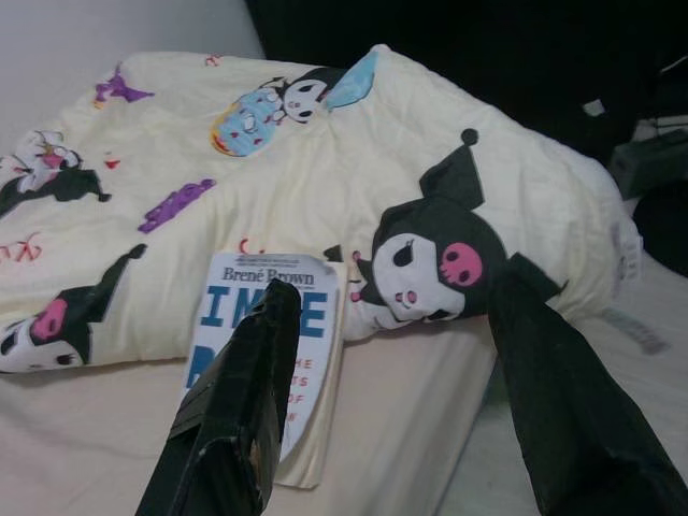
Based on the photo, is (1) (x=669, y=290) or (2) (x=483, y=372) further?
(1) (x=669, y=290)

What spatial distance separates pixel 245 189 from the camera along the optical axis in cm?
48.5

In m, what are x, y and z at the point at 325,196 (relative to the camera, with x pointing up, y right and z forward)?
(0.064, -0.023, 0.461)

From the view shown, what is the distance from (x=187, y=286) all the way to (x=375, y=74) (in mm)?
317

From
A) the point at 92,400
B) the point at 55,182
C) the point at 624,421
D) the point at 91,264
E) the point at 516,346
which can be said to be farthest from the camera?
the point at 55,182

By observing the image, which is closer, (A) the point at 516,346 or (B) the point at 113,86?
(A) the point at 516,346

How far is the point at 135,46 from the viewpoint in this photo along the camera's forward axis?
3.099 ft

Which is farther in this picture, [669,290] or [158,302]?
[669,290]

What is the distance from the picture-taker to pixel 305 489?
36.3cm

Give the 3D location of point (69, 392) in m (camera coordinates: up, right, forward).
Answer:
(-0.143, -0.294, 0.465)

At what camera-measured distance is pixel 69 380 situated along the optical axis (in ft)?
1.564

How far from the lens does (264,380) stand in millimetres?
73

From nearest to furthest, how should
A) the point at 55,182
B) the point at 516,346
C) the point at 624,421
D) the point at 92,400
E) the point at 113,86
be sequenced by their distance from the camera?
the point at 624,421 < the point at 516,346 < the point at 92,400 < the point at 55,182 < the point at 113,86

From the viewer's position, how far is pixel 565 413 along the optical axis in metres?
0.069

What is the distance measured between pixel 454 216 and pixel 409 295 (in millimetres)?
85

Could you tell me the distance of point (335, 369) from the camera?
0.398 metres

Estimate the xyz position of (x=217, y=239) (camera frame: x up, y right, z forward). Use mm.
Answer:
(19, -135, 461)

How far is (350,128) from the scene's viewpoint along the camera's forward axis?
0.503m

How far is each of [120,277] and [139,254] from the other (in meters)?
0.028

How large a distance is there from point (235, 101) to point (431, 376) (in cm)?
55.4

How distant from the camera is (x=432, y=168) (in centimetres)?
43.8

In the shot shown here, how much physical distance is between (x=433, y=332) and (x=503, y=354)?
347 mm

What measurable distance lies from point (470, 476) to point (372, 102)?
63.9 cm
